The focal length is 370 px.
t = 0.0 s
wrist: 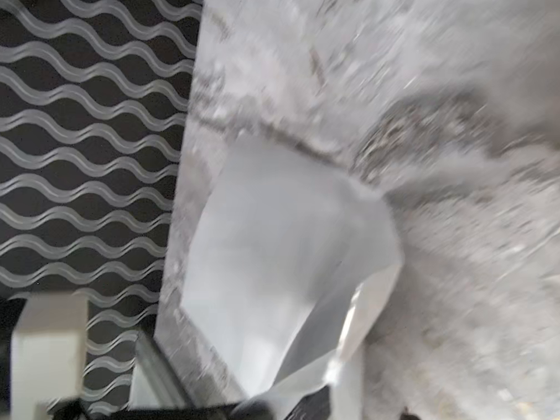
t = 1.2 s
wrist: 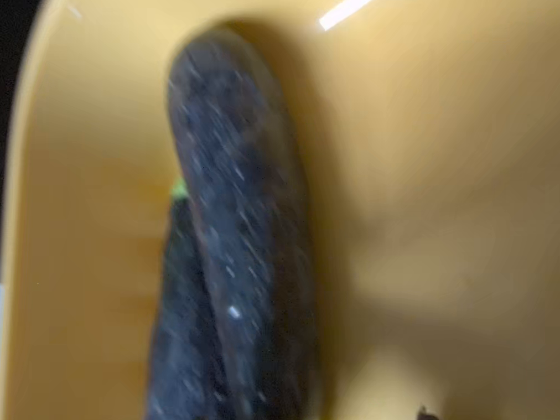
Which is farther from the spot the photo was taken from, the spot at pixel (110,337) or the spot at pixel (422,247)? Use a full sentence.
Of the two, the spot at pixel (110,337) and the spot at pixel (422,247), the farther is the spot at pixel (110,337).

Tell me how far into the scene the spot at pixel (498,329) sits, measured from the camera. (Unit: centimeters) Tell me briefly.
The spot at pixel (498,329) sits 9.0 centimeters from the camera.

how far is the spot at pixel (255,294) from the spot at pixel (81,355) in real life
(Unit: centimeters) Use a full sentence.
The spot at pixel (81,355) and the spot at pixel (255,294) are 6.9 centimeters apart.

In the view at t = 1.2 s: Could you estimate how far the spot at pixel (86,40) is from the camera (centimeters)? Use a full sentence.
The picture puts the spot at pixel (86,40) at a depth of 12.9 centimeters.

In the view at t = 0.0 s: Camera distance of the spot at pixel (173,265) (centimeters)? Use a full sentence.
The spot at pixel (173,265) has a depth from the camera of 57.7 centimeters.

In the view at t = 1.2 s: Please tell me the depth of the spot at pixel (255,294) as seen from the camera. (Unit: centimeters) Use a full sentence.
The range from the camera to the spot at pixel (255,294) is 10.0 centimeters.

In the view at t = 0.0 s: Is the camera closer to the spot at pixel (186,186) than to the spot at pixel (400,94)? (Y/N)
N

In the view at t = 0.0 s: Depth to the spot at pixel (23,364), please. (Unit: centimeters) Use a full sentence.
The range from the camera to the spot at pixel (23,364) is 14.7 centimeters.

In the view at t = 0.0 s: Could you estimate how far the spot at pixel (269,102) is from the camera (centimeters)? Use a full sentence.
The distance from the camera to the spot at pixel (269,102) comes out to 40.2 centimeters.

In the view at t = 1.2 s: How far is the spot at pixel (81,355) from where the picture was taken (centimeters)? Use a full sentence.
Measured from the camera, the spot at pixel (81,355) is 12.8 centimeters away.

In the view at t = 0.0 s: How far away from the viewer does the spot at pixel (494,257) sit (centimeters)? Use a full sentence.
The range from the camera to the spot at pixel (494,257) is 20.6 centimeters.

